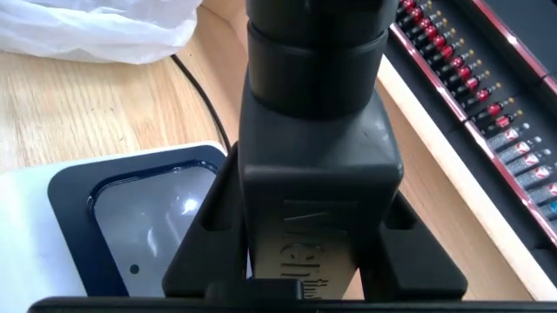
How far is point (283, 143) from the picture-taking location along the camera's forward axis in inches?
2.55

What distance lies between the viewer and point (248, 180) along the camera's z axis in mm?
62

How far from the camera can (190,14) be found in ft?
0.957

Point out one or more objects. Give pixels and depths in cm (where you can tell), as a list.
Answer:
- blue-rimmed window (139,216)
- bottle (312,149): 6.4 cm

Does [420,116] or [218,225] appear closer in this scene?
[218,225]

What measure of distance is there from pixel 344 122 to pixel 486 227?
0.330m

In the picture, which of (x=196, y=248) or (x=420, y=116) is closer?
(x=196, y=248)

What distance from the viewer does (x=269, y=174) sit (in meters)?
0.061

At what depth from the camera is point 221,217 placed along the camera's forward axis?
3.39 inches

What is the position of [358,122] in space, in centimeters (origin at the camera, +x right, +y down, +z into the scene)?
(2.0, -0.8, 6.9)

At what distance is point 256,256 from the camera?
0.277ft

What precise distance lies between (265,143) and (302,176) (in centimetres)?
1.1

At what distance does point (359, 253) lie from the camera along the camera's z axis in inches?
3.27

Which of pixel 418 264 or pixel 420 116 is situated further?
pixel 420 116

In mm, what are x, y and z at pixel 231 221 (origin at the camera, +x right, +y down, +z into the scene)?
(-14, 20, 84)

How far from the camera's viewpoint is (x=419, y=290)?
0.065m

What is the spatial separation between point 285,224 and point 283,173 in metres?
0.018
